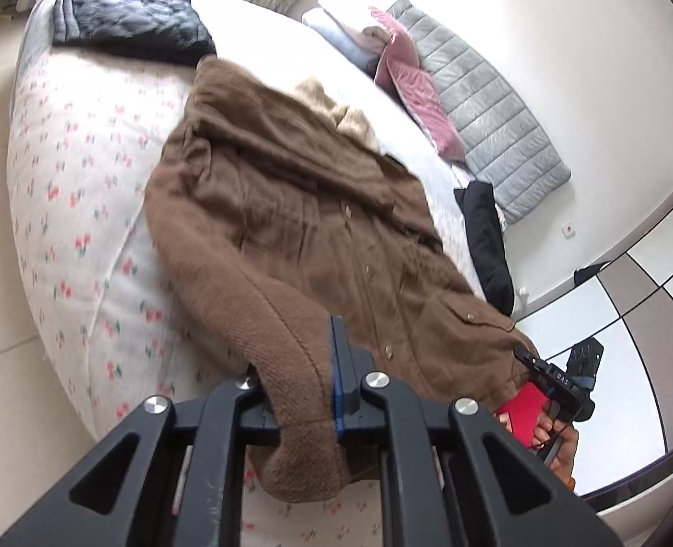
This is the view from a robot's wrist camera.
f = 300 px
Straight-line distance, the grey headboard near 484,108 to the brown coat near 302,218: 176 cm.
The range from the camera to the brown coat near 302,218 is 34 cm.
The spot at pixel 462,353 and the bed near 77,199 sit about 44 cm from each other.
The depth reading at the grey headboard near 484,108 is 145 cm.
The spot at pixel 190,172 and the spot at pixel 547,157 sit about 192 cm from each other.
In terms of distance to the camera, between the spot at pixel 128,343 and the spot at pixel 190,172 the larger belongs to the spot at pixel 190,172.
